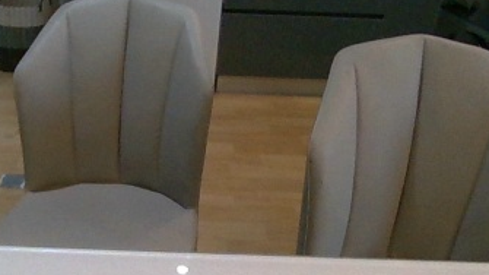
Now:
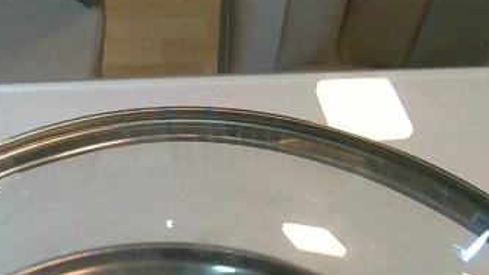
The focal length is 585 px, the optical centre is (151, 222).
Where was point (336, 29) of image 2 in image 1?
[387, 237]
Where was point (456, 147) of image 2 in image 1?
out of view
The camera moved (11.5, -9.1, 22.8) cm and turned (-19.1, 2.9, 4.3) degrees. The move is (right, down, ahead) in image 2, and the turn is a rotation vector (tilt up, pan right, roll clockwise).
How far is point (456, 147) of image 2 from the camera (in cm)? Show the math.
In image 1: out of view, so can't triangulate
Depth by eye ≈ 47.2 cm
